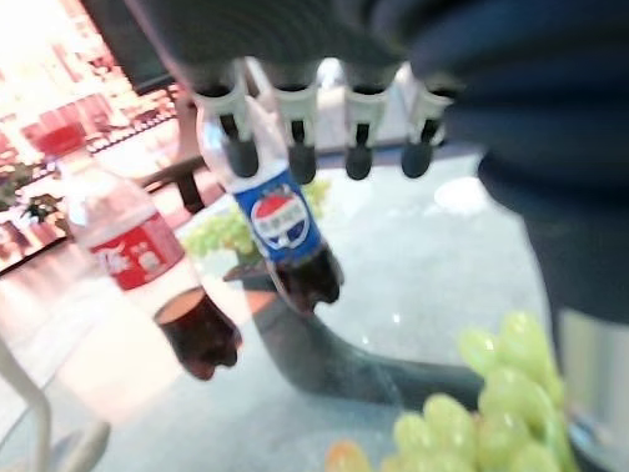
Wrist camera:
Q: What depth would a depth sensor at the camera report for the point at (x=471, y=137)?
[1] 435mm
[2] 61mm
[3] 117mm
[4] 226mm
A: 2
Q: Find the depth of the point at (x=514, y=417).
[1] 156mm
[2] 72mm
A: 1
Q: Pick the farther one: the point at (x=266, y=230) or the point at (x=301, y=425).
[1] the point at (x=301, y=425)
[2] the point at (x=266, y=230)
A: 2
Q: From the camera, how far is the point at (x=511, y=425)?
[1] 78mm
[2] 301mm
[3] 153mm
A: 3
Q: Estimate the distance between the camera and the point at (x=452, y=304).
[1] 176mm
[2] 106mm
[3] 291mm
A: 3
Q: In this picture, how far from the camera is the point at (x=407, y=378)?
[1] 168mm
[2] 246mm
[3] 115mm
A: 2
Q: How far apart, point to point, are the point at (x=514, y=417) and the point at (x=301, y=425)?
[1] 138mm
[2] 82mm
[3] 48mm
[4] 232mm
A: 1
